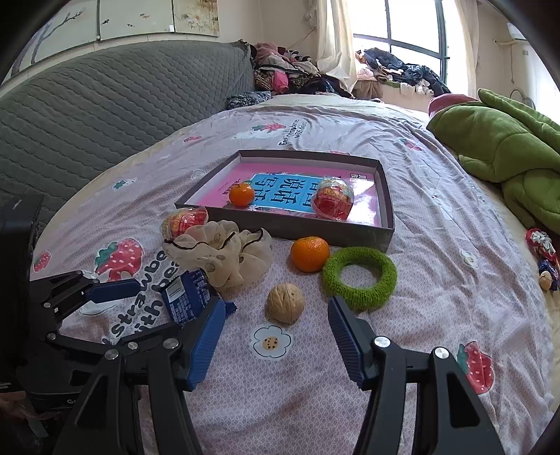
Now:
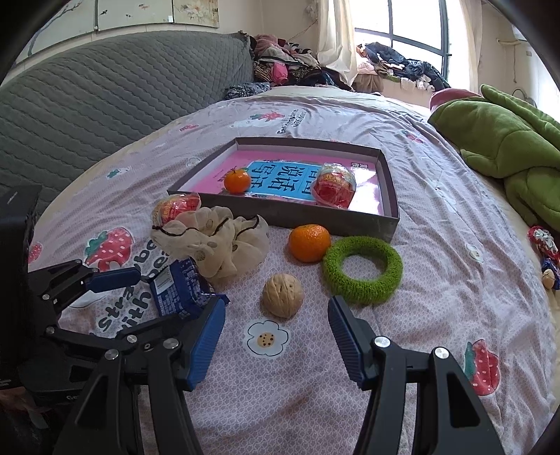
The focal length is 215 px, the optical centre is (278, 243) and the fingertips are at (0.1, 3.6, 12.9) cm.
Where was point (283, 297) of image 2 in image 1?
[285, 304]
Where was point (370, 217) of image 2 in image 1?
[366, 229]
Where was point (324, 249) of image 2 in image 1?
[323, 259]
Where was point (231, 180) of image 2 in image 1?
[235, 193]
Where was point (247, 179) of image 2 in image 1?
[251, 192]
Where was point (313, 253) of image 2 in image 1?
[313, 264]
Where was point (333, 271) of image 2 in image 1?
[331, 280]
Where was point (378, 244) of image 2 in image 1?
[374, 254]
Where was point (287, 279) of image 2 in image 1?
[289, 288]
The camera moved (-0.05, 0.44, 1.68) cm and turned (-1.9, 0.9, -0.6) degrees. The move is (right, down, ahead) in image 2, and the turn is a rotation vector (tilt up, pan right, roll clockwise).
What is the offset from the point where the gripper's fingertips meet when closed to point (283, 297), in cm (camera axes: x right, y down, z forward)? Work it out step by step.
Same point in image 1: (285, 304)
Lens distortion: small
Without the rotation = (285, 304) rotated by (1.9, -0.9, 0.6) degrees = (281, 296)
Disparity in x = 281 − 283 = -2 px, too small to triangulate
Depth ≈ 15.6 cm
Right of the camera = (x − centre x) × depth / focal length = (283 − 278) × 15.6 / 215 = 0.4 cm
Down from the camera = (y − centre y) × depth / focal length = (297 − 243) × 15.6 / 215 = 3.9 cm
From the fingertips = (right, down, depth) − fingertips = (0.4, 3.9, 15.6) − (0.1, 3.6, 12.9) = (0.3, 0.3, 2.7) cm
Between the fingers? no
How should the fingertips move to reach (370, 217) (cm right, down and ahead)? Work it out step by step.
Same point in image 1: (366, 229)
Lens distortion: small
Without the rotation = (366, 229) rotated by (1.9, -0.9, 0.6) degrees = (362, 223)
Disparity in x = 362 − 370 = -8 px, too small to triangulate
Depth ≈ 20.2 cm
Right of the camera ≈ 9.3 cm
Down from the camera ≈ -2.6 cm
From the fingertips = (right, down, depth) − fingertips = (9.3, -2.6, 20.2) − (0.1, 3.6, 12.9) = (9.2, -6.2, 7.3) cm
Between the fingers? no
